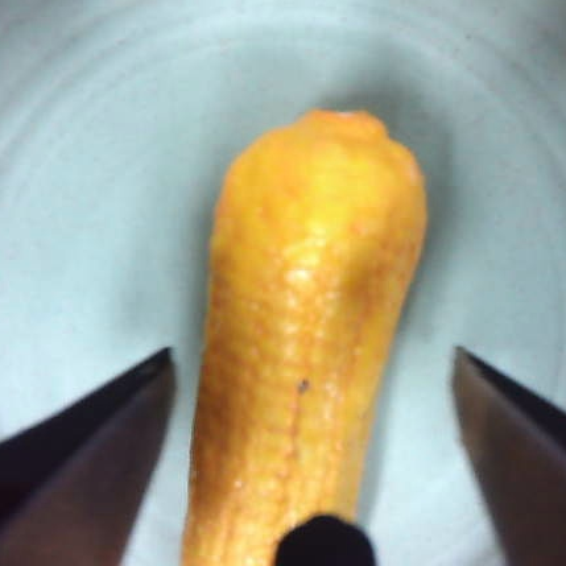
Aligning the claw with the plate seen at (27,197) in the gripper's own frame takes 7 centimeters to the left and 3 centimeters up.
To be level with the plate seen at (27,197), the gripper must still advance 2 centimeters.
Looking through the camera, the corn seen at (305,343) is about 11 centimeters away.
